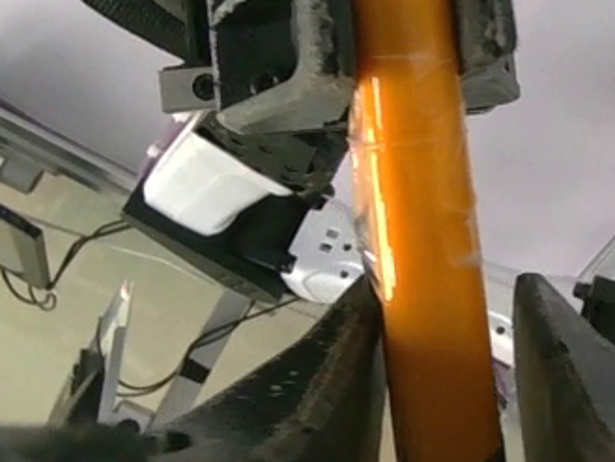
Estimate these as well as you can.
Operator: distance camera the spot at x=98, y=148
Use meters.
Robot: approx. 0.833 meters
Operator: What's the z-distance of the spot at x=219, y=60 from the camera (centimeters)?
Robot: approx. 16.9 centimeters
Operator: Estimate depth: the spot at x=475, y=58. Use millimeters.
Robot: approx. 99 millimeters
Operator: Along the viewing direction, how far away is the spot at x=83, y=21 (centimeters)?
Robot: approx. 76.0 centimeters
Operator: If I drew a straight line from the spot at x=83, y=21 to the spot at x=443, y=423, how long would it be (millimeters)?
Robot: approx. 717 millimeters
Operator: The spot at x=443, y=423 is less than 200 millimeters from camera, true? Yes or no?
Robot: yes
